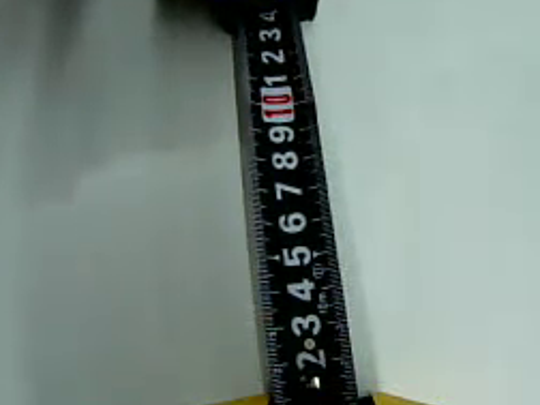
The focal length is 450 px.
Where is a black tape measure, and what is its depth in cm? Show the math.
Location: (301, 301)
Edges: (252, 227), (331, 216)
Apparent size = sqrt((331 - 252)**2 + (227 - 216)**2) = 80 px
True size ~ 2.1 cm
Distance from the camera = focal length * true size / apparent size = 450 * 2.1 / 80 = 11.8 cm
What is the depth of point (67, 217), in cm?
14.7
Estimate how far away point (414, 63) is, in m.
0.16
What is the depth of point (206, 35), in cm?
16.9
